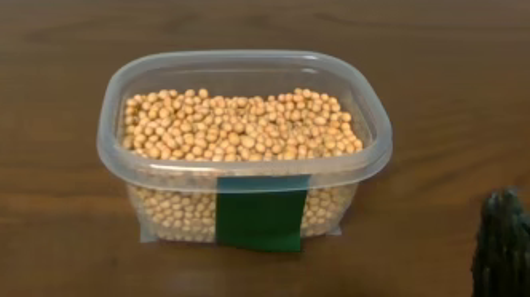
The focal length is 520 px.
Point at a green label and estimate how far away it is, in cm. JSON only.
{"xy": [259, 214], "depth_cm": 27.0}
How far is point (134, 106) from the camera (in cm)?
32.1
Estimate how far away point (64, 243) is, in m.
0.303
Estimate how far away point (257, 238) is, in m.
0.287
